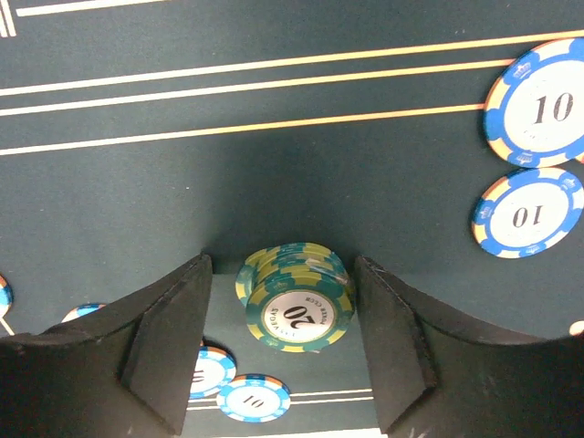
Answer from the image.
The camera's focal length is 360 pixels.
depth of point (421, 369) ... 7.7 centimetres
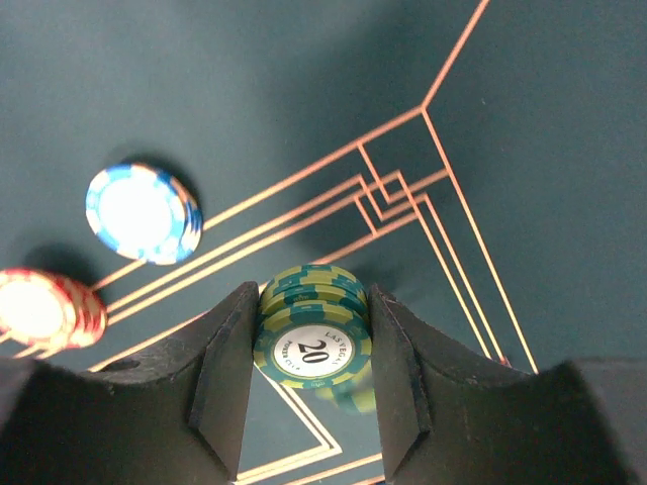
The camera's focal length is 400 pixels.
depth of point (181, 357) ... 7.8 centimetres
